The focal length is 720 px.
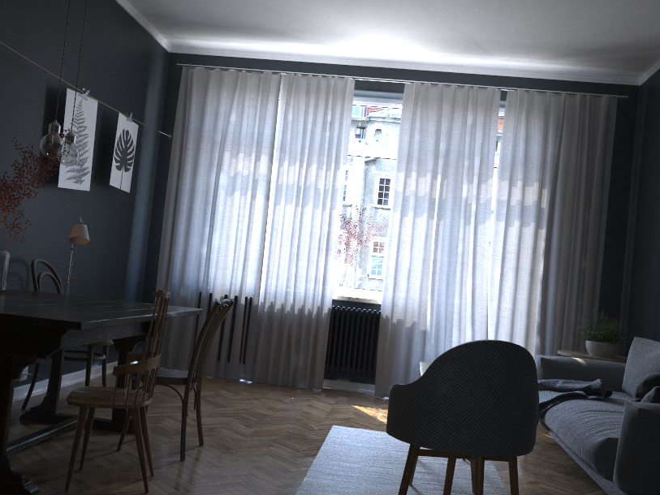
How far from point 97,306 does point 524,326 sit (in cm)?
380

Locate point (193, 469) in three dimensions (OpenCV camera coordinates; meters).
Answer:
(-0.66, 1.07, 3.48)

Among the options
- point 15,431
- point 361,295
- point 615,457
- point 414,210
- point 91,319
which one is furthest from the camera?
point 361,295

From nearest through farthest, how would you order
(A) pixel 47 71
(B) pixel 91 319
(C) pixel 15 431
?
(B) pixel 91 319 → (C) pixel 15 431 → (A) pixel 47 71

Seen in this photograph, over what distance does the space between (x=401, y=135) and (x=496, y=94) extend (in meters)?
0.89

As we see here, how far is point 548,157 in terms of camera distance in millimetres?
6149

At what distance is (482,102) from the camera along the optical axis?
6.28m

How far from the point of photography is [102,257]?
579 centimetres

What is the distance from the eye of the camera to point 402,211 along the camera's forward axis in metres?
6.25

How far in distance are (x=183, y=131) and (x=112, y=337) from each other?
3.29 meters

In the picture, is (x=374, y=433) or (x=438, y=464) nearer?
(x=438, y=464)

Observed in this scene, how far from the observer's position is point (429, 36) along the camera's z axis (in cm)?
579

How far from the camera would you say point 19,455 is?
3.42 m

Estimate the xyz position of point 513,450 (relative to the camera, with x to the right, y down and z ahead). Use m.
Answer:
(0.72, 0.80, 2.83)

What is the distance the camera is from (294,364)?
6.33 metres

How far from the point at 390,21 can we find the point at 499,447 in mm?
3734

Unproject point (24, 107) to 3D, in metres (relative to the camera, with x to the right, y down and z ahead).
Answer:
(-1.88, -0.86, 4.46)

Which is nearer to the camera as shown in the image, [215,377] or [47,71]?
[47,71]

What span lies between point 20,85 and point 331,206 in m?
2.78

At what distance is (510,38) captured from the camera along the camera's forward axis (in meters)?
5.64

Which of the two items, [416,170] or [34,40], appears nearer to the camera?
[34,40]

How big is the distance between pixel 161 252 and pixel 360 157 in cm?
203

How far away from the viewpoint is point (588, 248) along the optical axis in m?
6.07
